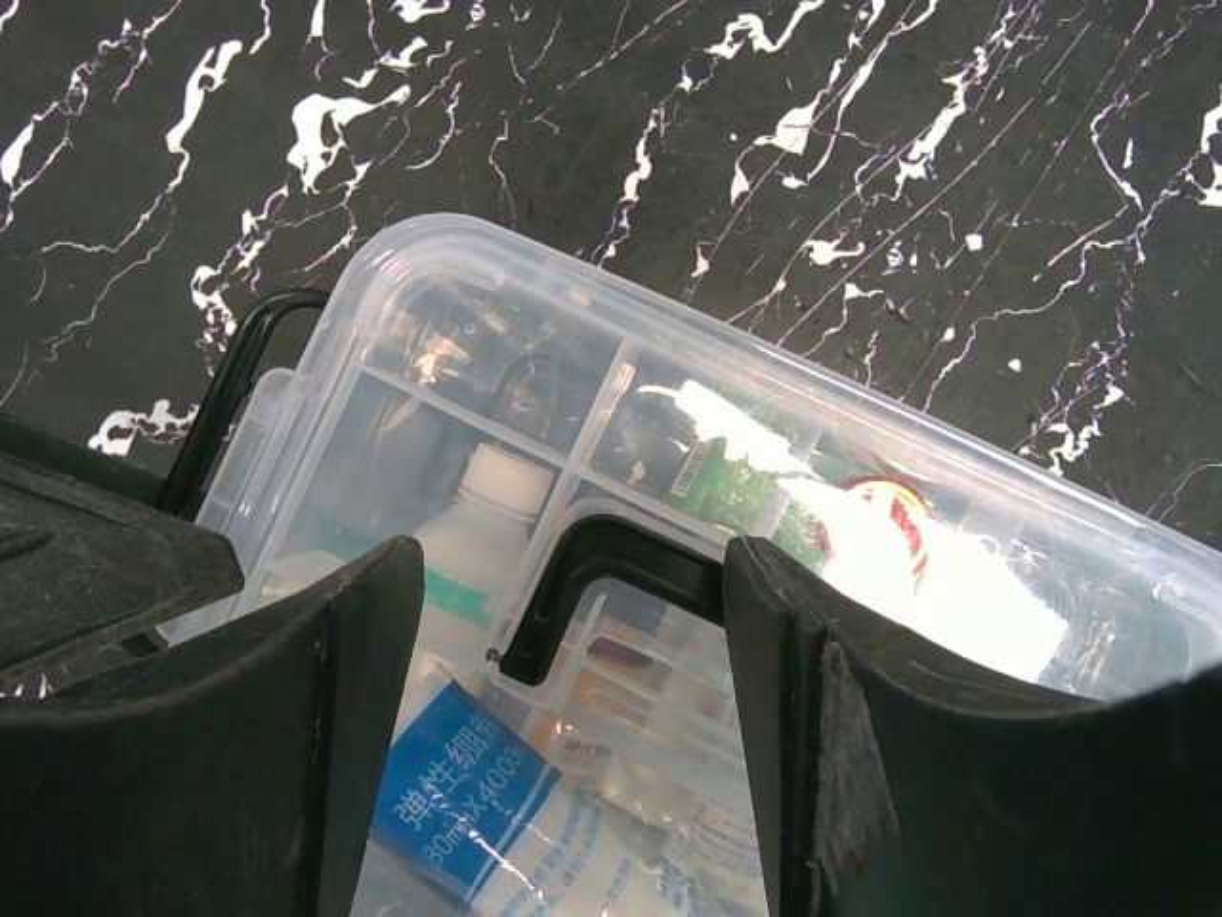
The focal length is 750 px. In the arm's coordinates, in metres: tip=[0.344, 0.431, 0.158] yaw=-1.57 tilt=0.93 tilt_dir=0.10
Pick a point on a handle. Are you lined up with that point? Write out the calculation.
Handle: at (176, 486)
Spot straight below the gripper: (628, 524)
Error right in the picture ≈ -0.111 m
Error up in the picture ≈ 0.013 m
Picture right, in the arm's axes = (cos(yaw), sin(yaw)) = (cos(-1.57), sin(-1.57)) = (0.001, -1.000)
Picture up, in the arm's axes = (-sin(yaw), cos(yaw)) = (1.000, 0.001)
Move = error right × picture right + error up × picture up = -0.111 × (0.001, -1.000) + 0.013 × (1.000, 0.001) = (0.013, 0.111) m
New position = tip + move = (0.344, 0.431) + (0.013, 0.111) = (0.357, 0.542) m
Distance to move = √(0.013² + 0.111²) = 0.112 m
Lined up (within 0.02 m)? 0.112 ≥ 0.02, so no
